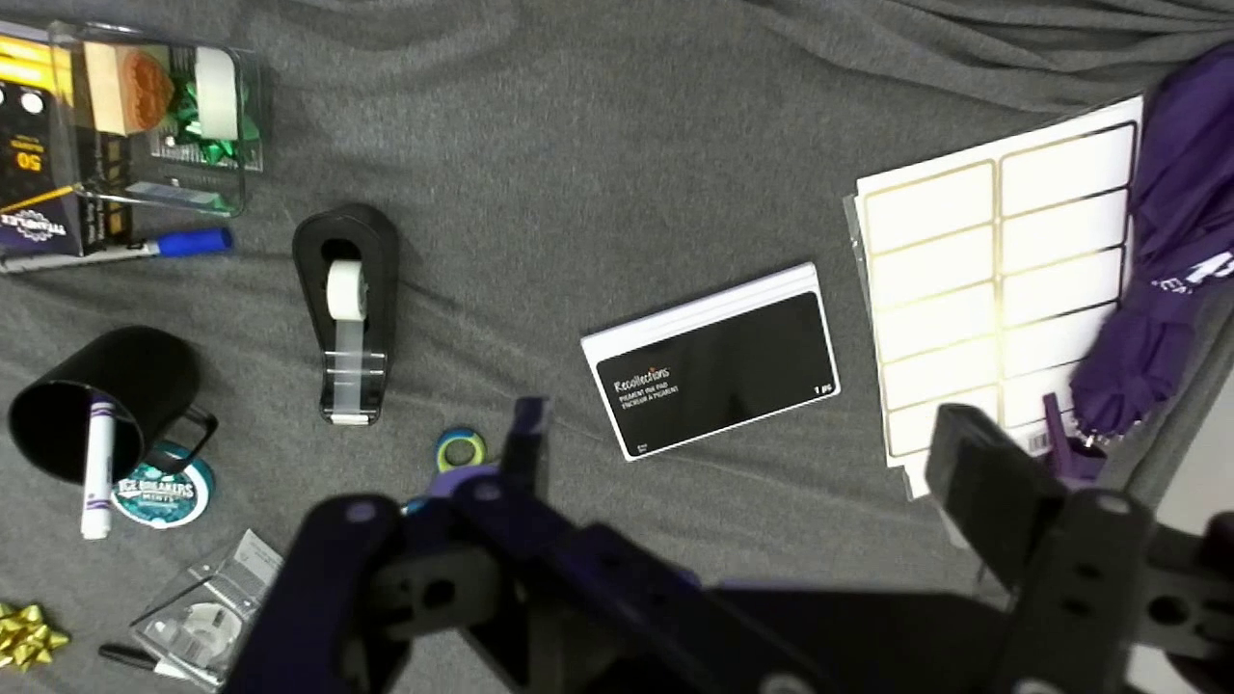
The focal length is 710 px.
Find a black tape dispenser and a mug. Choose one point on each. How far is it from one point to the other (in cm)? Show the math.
Black tape dispenser: at (380, 240), depth ≈ 48.7 cm
Mug: at (155, 372), depth ≈ 50.5 cm
Offset in the image plane ≈ 19.0 cm
Depth offset = 50.5 − 48.7 = 1.8 cm
Straight-line distance = √(offset in the image plane² + depth offset²) = √(19.0² + 1.8²) = 19.1 cm
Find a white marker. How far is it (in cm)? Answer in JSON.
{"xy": [98, 467], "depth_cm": 47.4}
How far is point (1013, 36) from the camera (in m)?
0.500
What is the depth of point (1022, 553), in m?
0.128
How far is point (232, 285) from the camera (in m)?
0.537
